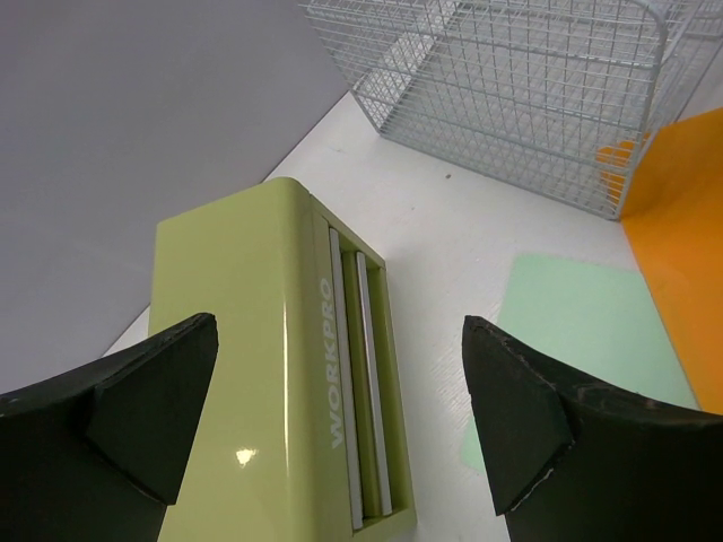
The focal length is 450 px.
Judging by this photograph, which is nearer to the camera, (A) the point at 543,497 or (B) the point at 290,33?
(A) the point at 543,497

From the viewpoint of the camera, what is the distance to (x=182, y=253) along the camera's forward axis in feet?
1.211

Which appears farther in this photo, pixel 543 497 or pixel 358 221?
pixel 358 221

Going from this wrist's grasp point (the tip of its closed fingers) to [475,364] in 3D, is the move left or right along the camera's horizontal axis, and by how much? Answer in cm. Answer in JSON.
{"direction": "right", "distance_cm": 4.2}

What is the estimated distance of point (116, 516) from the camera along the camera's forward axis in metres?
0.089

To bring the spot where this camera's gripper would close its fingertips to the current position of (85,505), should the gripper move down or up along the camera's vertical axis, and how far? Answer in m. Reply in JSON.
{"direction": "down", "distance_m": 0.025}

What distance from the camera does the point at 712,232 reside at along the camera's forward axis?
0.388m

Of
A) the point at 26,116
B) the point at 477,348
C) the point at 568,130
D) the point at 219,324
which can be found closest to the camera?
the point at 477,348

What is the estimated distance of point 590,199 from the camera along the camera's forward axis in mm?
442

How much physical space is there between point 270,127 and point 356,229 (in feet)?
0.620

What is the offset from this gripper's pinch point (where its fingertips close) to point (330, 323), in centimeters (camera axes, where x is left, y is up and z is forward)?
(1.2, -2.1, 20.1)

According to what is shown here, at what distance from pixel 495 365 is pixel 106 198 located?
53.6 centimetres

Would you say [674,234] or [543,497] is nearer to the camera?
[543,497]

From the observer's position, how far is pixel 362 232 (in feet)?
1.797

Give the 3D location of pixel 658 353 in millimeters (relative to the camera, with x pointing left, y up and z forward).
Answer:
(-263, -68, 378)

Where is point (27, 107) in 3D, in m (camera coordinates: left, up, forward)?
(0.310, 0.160, 0.418)

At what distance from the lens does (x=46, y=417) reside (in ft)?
0.224

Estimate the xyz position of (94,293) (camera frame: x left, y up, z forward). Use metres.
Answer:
(0.350, -0.024, 0.595)

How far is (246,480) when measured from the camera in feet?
0.918

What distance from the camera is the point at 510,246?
0.464 metres

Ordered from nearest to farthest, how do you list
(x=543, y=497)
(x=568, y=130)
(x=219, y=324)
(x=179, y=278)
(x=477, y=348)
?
(x=543, y=497) < (x=477, y=348) < (x=219, y=324) < (x=179, y=278) < (x=568, y=130)

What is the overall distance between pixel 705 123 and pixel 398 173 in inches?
12.22

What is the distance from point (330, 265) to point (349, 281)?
0.064 metres

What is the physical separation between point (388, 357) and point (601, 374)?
0.652 feet

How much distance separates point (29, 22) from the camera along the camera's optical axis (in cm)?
38.0

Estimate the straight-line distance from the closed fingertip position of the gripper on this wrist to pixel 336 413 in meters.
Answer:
0.192

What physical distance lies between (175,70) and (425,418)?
1.485 feet
